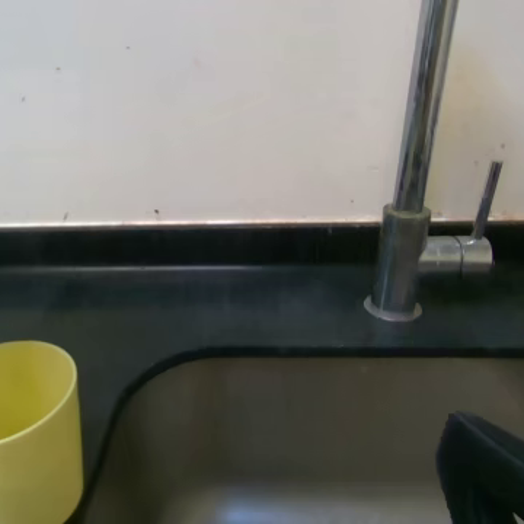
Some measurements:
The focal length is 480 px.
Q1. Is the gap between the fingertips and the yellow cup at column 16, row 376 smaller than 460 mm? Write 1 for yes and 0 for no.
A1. 1

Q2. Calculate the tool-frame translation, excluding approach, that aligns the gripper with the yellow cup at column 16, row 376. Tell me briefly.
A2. Move 112 mm left and 105 mm down.

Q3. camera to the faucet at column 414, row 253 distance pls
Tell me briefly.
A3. The depth is 384 mm.

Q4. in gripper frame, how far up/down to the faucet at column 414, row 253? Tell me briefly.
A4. Go 99 mm down.

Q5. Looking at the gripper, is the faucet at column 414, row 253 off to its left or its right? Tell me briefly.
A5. Right, I think.

